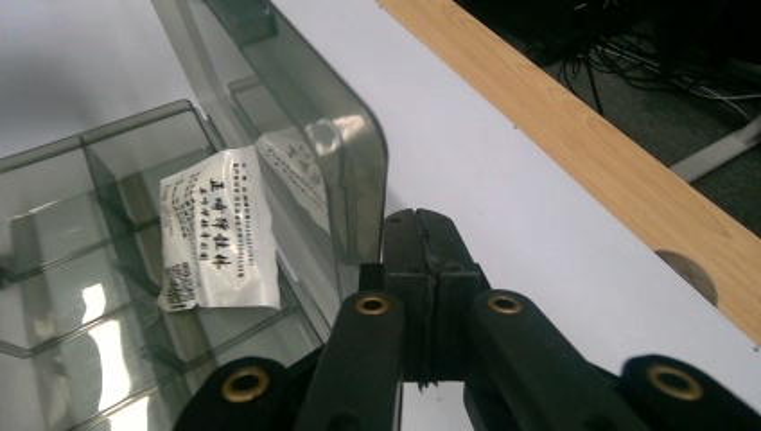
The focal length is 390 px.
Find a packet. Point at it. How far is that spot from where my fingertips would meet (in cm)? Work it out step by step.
Where the fingertips would meet: pixel (410, 238), depth ~ 11.2 cm
Packet: pixel (218, 237), depth ~ 19.1 cm
Forward = object depth - fingertip depth = 19.1 - 11.2 = 7.9 cm
Right of the fingertips ~ -8.8 cm
Down from the fingertips ~ 0.5 cm
Total distance = sqrt(forward**2 + right**2 + down**2) = sqrt(7.9**2 + (-8.8)**2 + 0.5**2) = 11.8 cm
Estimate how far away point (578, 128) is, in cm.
33.9
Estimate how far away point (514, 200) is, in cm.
26.8
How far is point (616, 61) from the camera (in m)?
1.492
